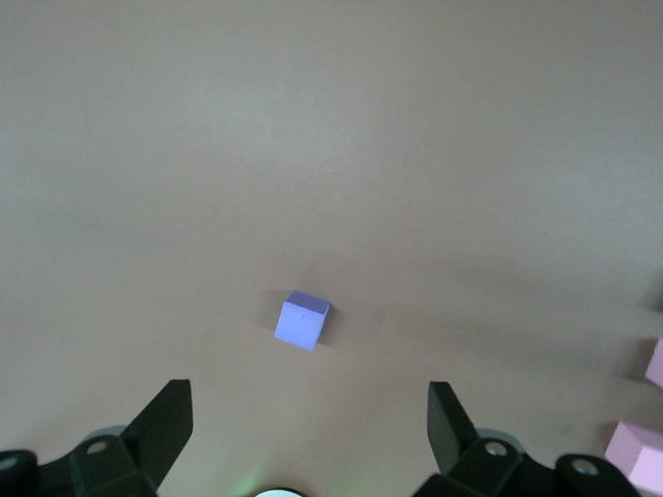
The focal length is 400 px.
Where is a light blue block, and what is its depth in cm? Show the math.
Pixel: (305, 311)
Endpoints: (292, 344), (310, 295)
Size in the image = √((310 − 292)² + (344 − 295)²) = 52 px
Actual size ≈ 7.8 cm
Distance = focal length × actual size ÷ size in the image = 400 × 7.8 ÷ 52 = 60.0 cm
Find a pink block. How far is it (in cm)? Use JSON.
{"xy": [634, 450], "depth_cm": 54.7}
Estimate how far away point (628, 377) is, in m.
0.58
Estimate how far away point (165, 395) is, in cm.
13.7
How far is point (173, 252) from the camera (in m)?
0.65
